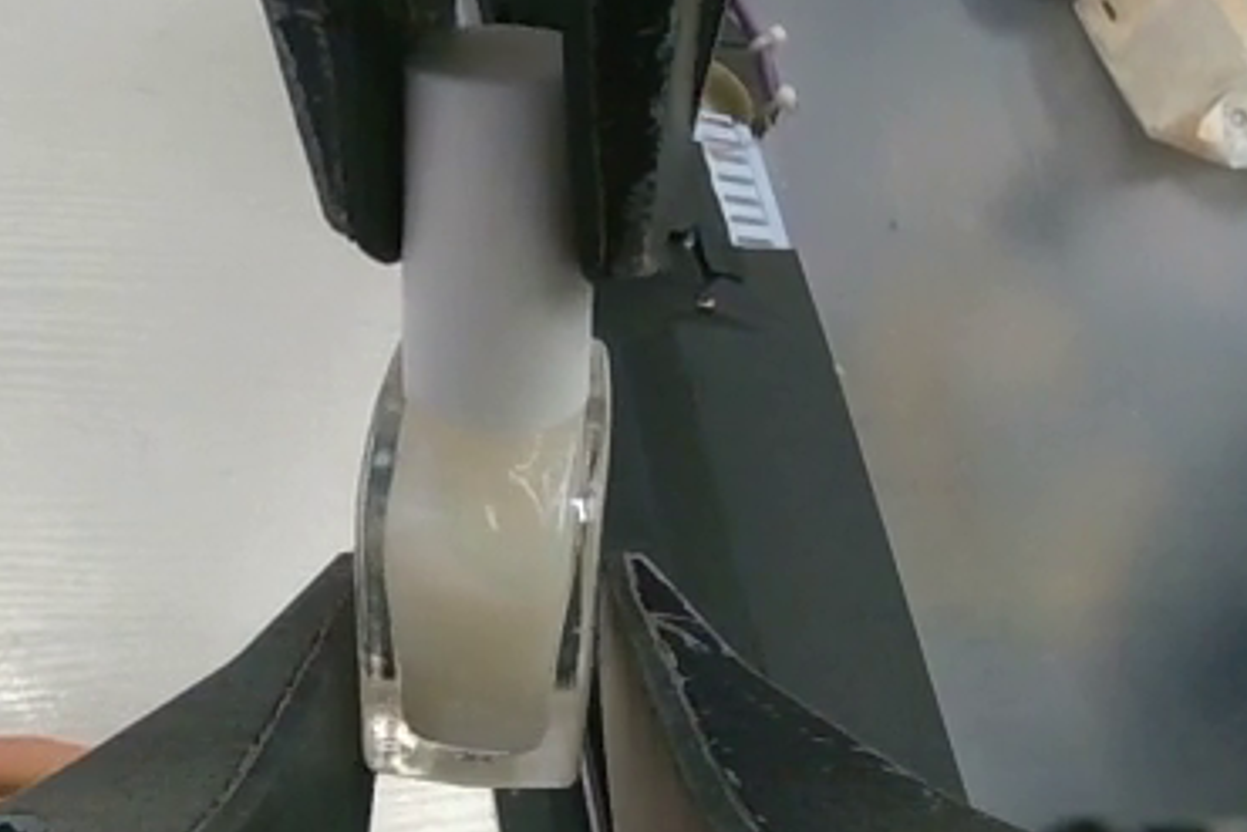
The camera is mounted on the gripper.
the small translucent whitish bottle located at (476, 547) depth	11.4 cm
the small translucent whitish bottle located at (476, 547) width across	2.1 cm
